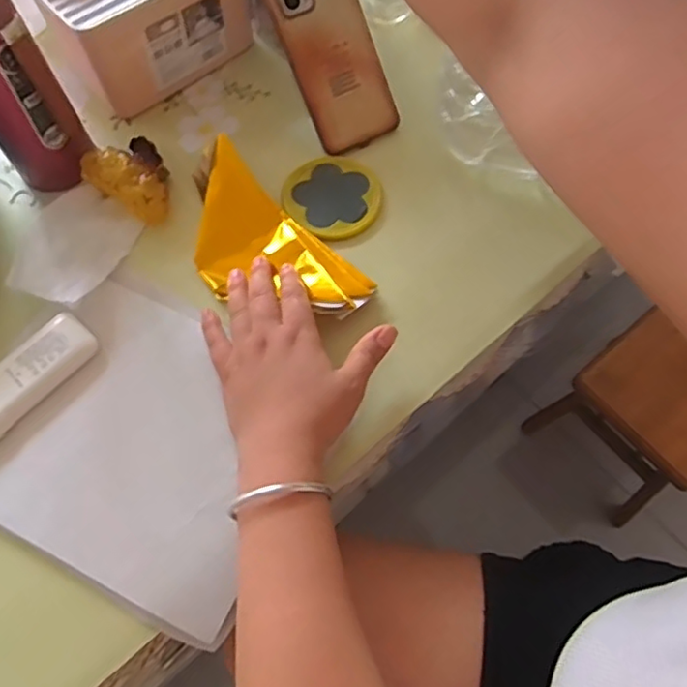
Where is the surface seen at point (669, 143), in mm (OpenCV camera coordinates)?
(119, -73, 227)

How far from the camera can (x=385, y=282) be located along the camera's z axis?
1.676ft

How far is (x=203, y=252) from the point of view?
512 mm

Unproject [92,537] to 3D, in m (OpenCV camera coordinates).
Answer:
(-0.168, 0.129, 0.421)

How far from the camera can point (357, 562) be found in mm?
459

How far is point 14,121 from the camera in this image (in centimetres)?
47.7

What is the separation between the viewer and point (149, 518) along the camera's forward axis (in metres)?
0.428

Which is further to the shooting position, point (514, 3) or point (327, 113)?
point (327, 113)

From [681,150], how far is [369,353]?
25.5cm

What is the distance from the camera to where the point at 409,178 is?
543 mm

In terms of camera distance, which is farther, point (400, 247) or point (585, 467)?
point (585, 467)

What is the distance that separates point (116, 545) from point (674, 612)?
33.0 cm

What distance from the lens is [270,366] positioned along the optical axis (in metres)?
0.426

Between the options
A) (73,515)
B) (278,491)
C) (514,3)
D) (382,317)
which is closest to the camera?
(514,3)

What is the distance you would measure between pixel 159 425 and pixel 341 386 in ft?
0.452

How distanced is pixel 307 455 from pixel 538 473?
0.737m

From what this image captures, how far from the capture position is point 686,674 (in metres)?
0.267

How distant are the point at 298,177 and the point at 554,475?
0.699m

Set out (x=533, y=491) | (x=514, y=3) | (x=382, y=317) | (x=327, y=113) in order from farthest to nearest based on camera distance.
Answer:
(x=533, y=491) > (x=327, y=113) > (x=382, y=317) > (x=514, y=3)

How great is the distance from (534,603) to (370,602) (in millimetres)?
175

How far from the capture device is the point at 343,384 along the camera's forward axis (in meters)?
0.424

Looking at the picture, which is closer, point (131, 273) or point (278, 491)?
point (278, 491)

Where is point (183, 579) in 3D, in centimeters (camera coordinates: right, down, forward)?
(-10.5, 15.4, 41.4)
